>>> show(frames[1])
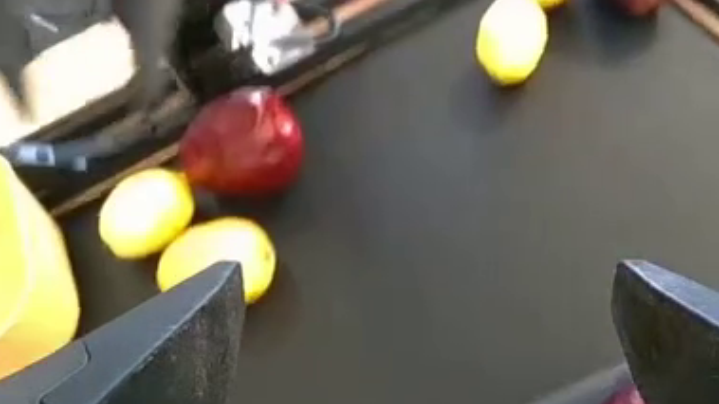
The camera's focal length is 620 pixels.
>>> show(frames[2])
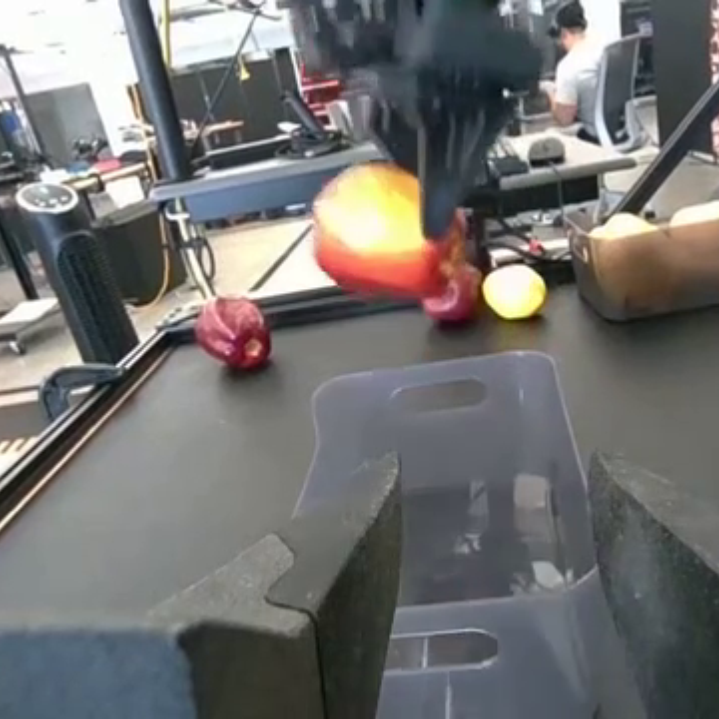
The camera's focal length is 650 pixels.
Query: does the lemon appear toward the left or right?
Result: Right
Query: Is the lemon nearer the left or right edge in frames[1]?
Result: Left
